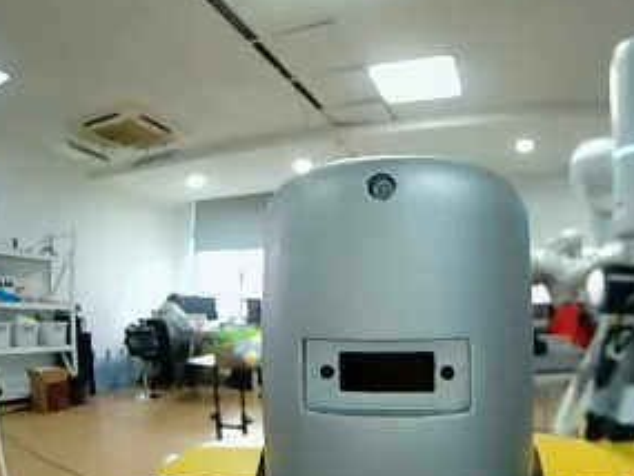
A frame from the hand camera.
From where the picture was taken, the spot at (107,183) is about 5.23 m away.
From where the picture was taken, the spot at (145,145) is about 4.50 m away.
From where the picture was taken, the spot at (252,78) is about 3.33 m away.
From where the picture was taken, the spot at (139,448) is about 2.92 m away.
